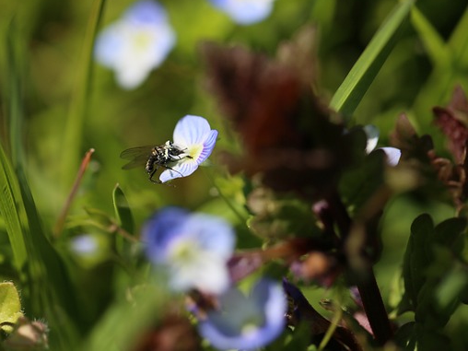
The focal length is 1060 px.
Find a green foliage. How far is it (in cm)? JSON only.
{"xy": [371, 60], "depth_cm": 11.4}
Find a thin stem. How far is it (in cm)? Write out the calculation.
Position in the image: (364, 280)
Edges: (333, 193), (386, 341)
Span in the image = sqrt((386 - 333)**2 + (341 - 193)**2) = 157 px
Physical span ~ 1.5 cm
Distance = focal length * physical span / span in the image = 1060 * 1.5 / 157 = 10.1 cm
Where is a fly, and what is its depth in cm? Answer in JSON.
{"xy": [153, 157], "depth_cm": 12.8}
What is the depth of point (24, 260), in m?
0.114
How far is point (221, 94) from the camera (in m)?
0.089
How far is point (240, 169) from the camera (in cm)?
9.0
